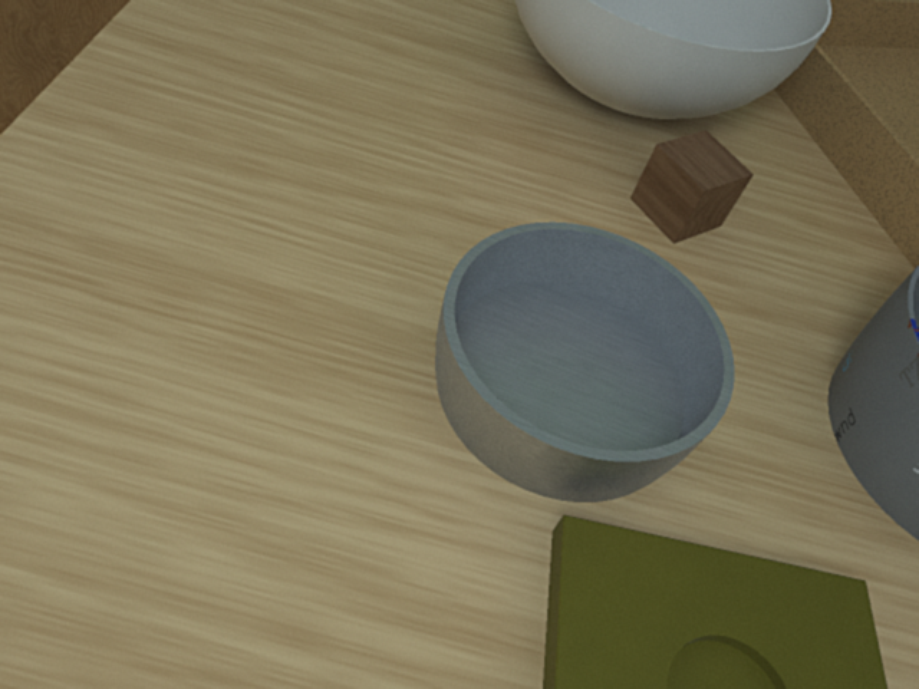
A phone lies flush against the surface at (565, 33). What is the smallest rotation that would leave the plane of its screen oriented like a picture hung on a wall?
~13 degrees.
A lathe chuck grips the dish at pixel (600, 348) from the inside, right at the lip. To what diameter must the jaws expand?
~9.3 centimetres.
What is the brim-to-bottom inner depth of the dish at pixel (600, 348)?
~2.7 centimetres.
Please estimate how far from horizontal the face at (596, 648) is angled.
~0 degrees.
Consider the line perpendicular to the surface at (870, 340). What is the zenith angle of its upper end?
~87 degrees.
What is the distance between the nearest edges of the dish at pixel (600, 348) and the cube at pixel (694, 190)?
~5.4 centimetres.
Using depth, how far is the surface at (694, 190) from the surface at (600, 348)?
~8.8 centimetres.
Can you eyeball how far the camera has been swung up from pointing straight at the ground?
~40 degrees.
